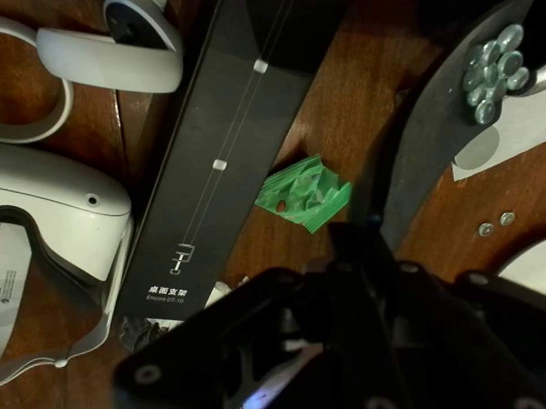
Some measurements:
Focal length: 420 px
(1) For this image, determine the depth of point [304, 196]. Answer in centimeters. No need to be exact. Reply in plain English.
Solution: Measured from the camera, point [304, 196] is 43 cm away.
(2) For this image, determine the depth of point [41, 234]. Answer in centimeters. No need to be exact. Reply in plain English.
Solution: Measured from the camera, point [41, 234] is 30 cm away.
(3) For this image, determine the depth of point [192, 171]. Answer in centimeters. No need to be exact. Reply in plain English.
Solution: Measured from the camera, point [192, 171] is 34 cm away.
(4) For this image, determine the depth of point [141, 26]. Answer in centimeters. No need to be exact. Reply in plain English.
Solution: Measured from the camera, point [141, 26] is 29 cm away.
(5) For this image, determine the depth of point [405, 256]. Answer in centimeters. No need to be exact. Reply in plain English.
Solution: Measured from the camera, point [405, 256] is 56 cm away.
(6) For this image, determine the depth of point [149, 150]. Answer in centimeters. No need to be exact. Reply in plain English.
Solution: Measured from the camera, point [149, 150] is 39 cm away.
